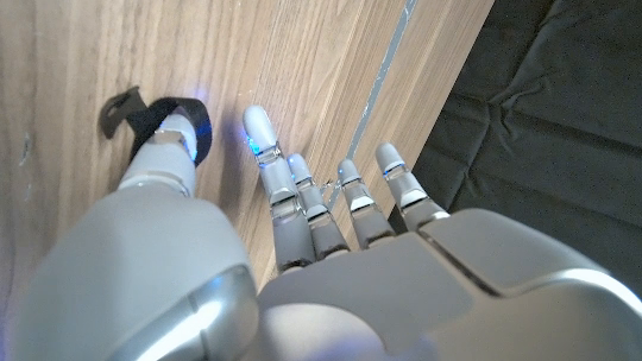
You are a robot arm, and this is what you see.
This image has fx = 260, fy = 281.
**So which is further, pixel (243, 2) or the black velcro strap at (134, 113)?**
pixel (243, 2)

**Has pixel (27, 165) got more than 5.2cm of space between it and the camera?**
yes

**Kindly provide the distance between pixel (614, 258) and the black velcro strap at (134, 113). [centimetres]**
about 60cm

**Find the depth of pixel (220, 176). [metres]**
about 0.18m

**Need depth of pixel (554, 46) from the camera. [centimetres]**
about 45cm

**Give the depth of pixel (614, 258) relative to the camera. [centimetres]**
about 41cm

